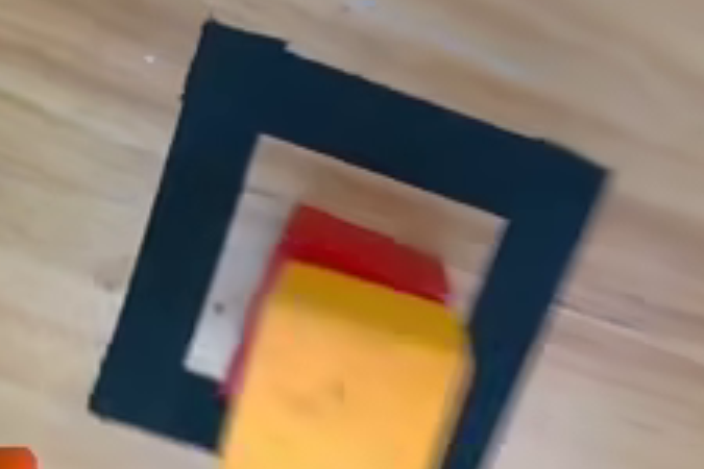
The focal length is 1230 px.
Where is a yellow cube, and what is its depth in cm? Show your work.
Position in the image: (339, 417)
Endpoints: (246, 375), (450, 436)
Size in pixels = √((450 - 246)² + (436 - 375)²) = 213 px
Physical size ≈ 4.0 cm
Depth = focal length × physical size / size in pixels = 1230 × 4.0 / 213 = 23.1 cm
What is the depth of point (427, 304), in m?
0.26
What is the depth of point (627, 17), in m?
0.28
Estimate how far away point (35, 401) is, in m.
0.32
